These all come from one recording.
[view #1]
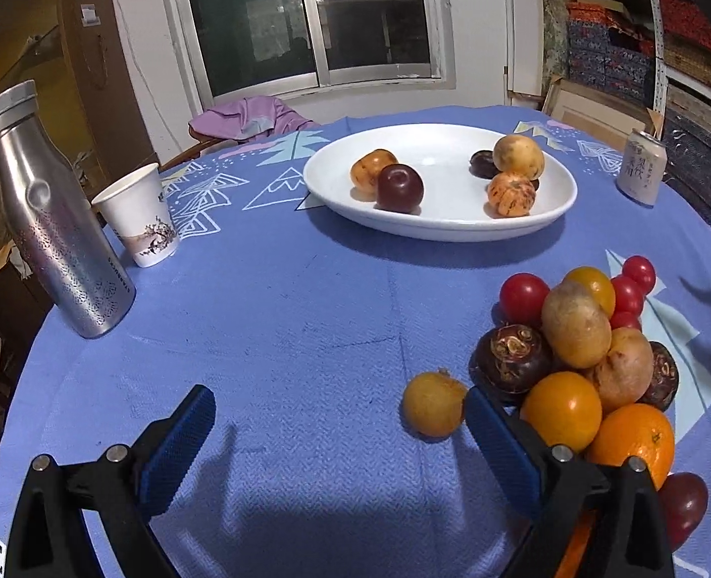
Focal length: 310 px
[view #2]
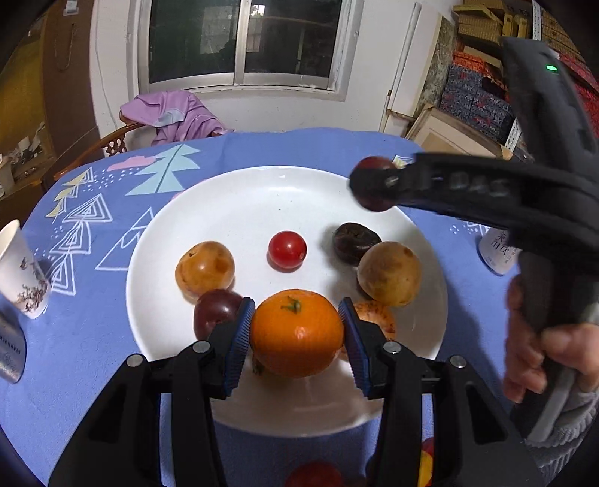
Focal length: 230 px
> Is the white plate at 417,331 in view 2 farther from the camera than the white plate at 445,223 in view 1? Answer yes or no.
no
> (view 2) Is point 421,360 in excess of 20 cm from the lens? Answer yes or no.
no
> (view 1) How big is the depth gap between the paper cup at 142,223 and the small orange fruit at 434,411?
11.0 cm
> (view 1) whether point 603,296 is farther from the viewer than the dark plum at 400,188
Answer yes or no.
no
